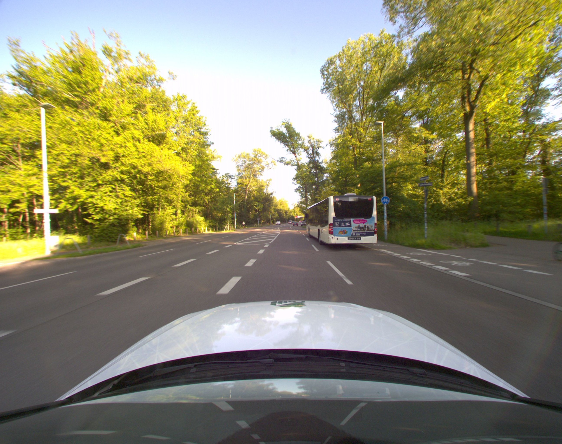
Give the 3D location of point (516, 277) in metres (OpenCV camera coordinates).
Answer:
(5.97, 1.46, 5.43)

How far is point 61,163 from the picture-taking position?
1387 cm

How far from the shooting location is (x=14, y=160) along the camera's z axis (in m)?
18.8

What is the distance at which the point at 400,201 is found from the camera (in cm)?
1838

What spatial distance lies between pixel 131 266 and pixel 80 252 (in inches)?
281

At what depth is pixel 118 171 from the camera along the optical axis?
16.4 metres

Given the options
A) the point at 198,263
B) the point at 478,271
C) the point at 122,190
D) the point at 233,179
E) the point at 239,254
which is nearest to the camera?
the point at 478,271

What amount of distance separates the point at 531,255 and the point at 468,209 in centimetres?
1334

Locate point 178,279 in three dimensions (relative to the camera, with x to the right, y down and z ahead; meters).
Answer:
(-3.03, 1.64, 5.97)

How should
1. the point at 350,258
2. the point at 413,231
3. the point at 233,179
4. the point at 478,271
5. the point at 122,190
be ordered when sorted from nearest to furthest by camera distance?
the point at 478,271 < the point at 350,258 < the point at 413,231 < the point at 122,190 < the point at 233,179

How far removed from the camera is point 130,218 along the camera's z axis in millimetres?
17371

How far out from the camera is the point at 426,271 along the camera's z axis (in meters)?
6.37

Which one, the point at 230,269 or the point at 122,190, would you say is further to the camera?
the point at 122,190

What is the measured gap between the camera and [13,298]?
4557 mm

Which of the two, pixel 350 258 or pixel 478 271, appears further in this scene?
pixel 350 258

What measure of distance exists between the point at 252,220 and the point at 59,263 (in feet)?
233

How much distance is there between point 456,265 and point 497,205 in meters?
15.1

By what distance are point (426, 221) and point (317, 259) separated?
10.4m

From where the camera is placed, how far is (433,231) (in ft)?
41.8

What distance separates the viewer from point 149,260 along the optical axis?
29.6 ft

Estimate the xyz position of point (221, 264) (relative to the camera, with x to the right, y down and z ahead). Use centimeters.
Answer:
(-243, 166, 811)

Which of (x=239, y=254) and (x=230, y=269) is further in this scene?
(x=239, y=254)

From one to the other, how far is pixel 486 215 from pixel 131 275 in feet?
92.2
